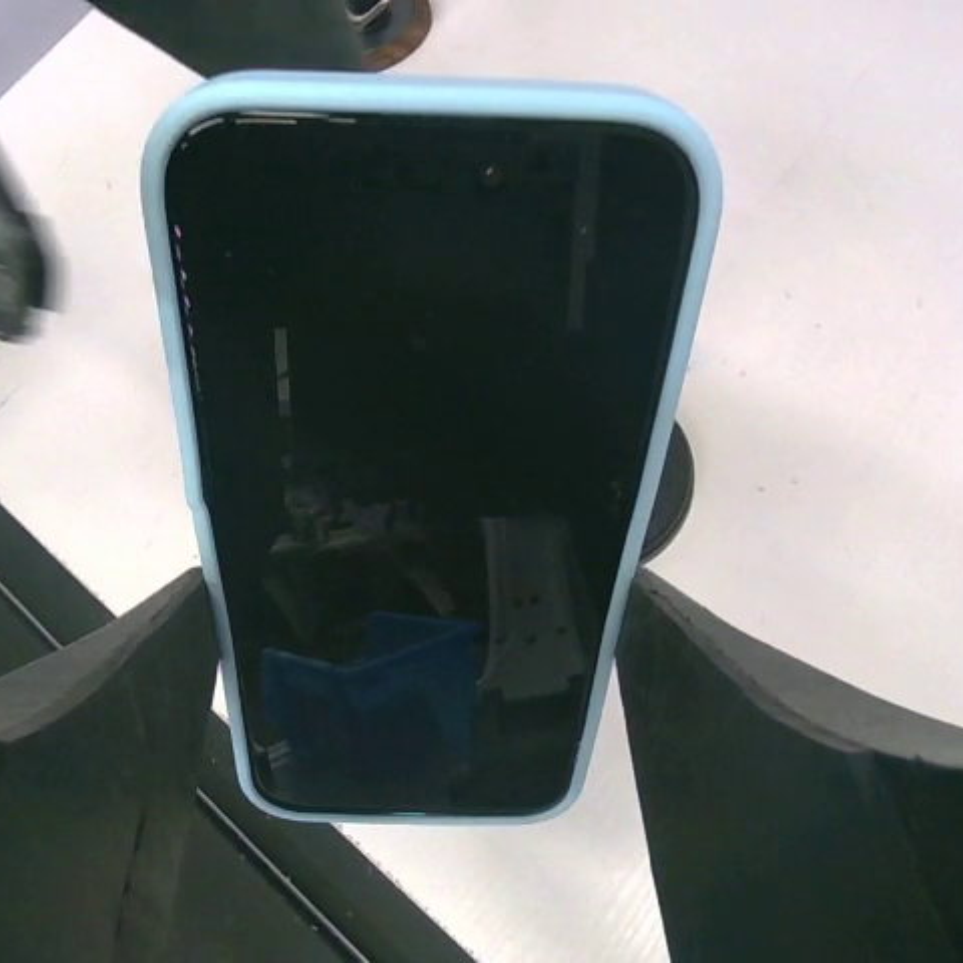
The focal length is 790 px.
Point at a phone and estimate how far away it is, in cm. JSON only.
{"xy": [432, 285], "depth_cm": 10.7}
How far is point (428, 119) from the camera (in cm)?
9.5
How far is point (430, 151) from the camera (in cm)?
9.7
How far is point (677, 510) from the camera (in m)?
0.391
